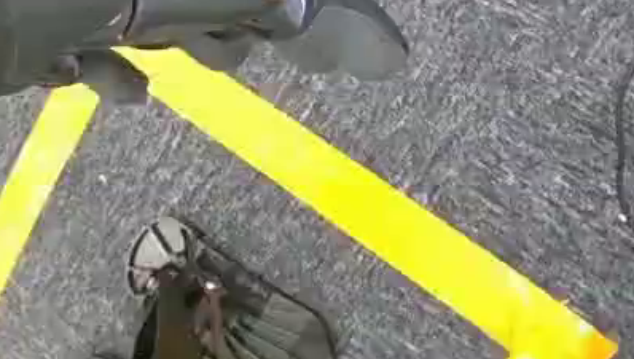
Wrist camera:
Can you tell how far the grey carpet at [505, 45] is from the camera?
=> That's 19.2 inches.
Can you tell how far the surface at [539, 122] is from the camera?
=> That's 19.0 inches.
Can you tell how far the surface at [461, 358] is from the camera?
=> That's 19.4 inches.
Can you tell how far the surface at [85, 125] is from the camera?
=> That's 22.3 inches.
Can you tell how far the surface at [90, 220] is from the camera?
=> That's 22.3 inches.
